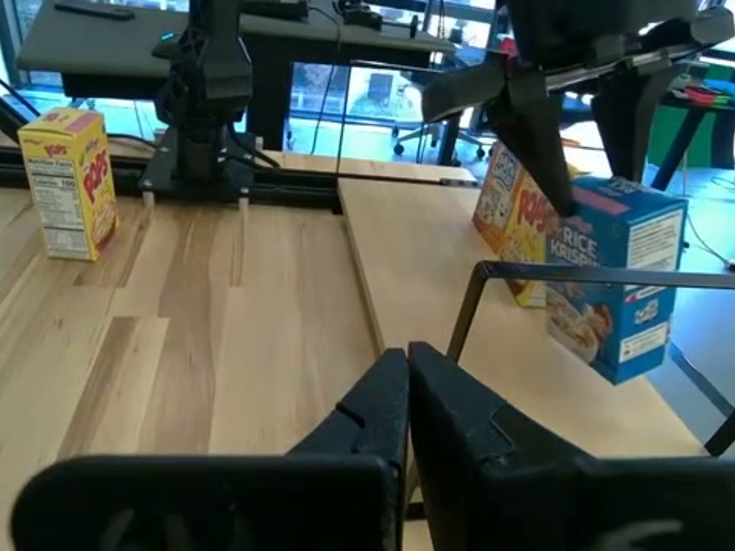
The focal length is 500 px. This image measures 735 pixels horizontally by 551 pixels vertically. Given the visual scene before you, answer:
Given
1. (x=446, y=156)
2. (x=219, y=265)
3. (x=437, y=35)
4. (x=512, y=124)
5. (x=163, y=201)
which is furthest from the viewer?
(x=446, y=156)

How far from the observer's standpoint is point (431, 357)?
3.81 inches

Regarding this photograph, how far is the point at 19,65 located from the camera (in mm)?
776

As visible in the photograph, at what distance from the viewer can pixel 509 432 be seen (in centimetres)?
6.6

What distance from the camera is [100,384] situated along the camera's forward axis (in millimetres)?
346

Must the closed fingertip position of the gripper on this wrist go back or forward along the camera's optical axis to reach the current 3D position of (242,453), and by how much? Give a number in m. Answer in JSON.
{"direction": "forward", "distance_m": 0.210}

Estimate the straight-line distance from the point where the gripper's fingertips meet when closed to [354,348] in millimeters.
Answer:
316

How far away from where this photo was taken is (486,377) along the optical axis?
349mm

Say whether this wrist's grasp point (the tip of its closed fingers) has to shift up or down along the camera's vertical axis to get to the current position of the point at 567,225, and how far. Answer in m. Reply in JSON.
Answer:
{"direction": "up", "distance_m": 0.053}

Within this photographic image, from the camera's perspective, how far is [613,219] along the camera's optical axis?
299 mm

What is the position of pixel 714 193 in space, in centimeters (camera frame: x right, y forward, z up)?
(253.8, 363.5, 60.0)

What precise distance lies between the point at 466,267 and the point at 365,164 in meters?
0.311

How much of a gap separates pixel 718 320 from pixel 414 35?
198.0 centimetres

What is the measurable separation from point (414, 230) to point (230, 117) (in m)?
0.243

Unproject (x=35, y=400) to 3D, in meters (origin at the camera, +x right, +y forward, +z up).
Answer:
(-0.221, 0.326, -0.083)

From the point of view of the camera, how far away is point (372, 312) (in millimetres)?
399

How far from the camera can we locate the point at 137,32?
40.08 inches

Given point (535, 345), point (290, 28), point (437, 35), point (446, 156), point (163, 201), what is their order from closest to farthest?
point (535, 345) < point (163, 201) < point (290, 28) < point (437, 35) < point (446, 156)

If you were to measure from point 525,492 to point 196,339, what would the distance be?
38.5 centimetres

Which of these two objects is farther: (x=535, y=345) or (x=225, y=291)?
(x=225, y=291)

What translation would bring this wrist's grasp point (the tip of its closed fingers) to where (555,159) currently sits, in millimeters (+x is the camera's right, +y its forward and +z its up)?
(104, 191, 88)

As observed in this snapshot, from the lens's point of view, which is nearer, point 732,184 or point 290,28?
point 290,28

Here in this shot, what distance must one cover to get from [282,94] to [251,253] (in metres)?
0.571

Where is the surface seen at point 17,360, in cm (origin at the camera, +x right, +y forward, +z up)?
(-25.2, 35.1, -6.1)

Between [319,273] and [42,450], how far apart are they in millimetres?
282

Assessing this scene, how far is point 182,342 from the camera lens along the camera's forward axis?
395mm

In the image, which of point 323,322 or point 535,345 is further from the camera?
point 323,322
